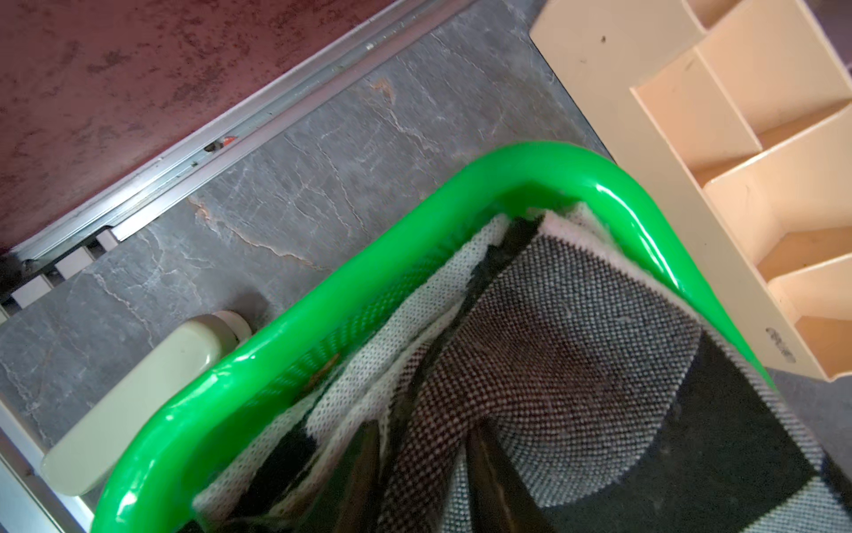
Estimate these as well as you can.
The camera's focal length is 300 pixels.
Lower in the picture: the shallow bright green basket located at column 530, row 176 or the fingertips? The fingertips
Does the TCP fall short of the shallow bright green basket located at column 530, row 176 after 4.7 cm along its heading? Yep
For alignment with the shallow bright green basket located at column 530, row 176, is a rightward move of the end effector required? Yep
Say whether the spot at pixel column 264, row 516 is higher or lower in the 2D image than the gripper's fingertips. Lower
